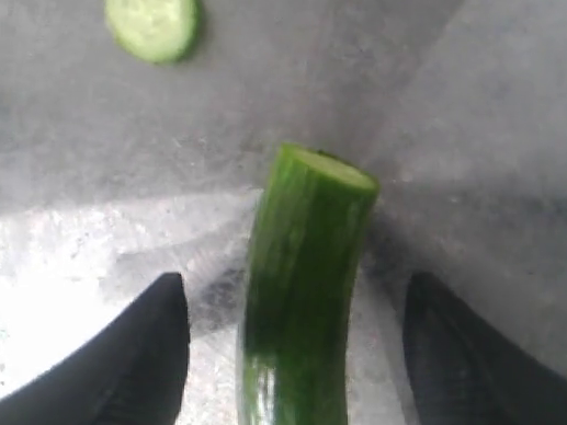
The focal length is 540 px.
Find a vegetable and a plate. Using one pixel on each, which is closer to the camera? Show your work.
Vegetable: pixel (307, 237), depth: about 11.1 cm
Plate: pixel (511, 94), depth: about 13.5 cm
Comparison: 11.1 < 13.5
Closer to the camera: vegetable
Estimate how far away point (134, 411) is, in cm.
8.2
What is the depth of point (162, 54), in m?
0.130
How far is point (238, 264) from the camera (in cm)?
13.4
